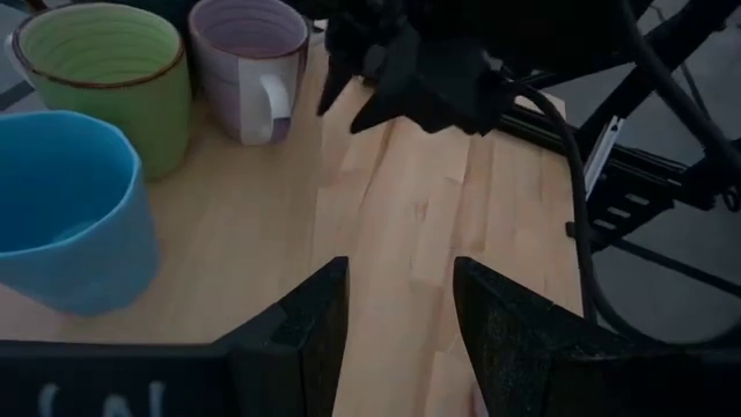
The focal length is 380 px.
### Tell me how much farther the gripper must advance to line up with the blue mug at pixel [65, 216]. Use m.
0.128 m

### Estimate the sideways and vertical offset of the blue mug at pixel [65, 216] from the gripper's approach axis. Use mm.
211 mm to the left, 29 mm down

